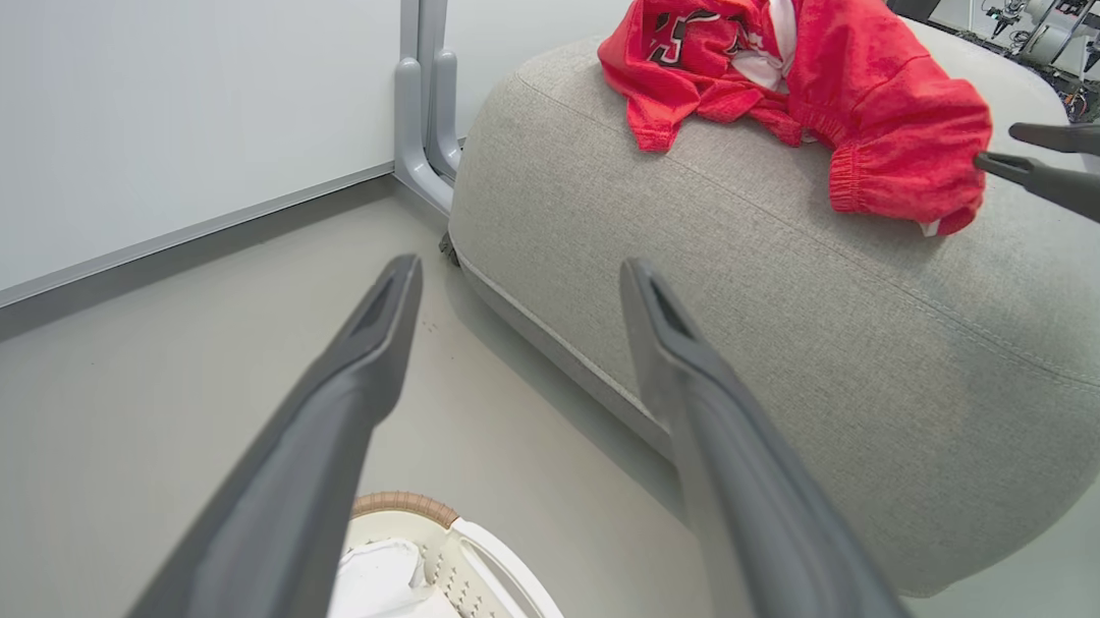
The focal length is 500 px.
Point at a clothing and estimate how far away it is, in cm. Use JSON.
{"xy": [788, 53], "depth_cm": 36.5}
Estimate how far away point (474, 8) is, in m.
0.727
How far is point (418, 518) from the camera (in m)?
0.333
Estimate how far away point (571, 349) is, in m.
0.494
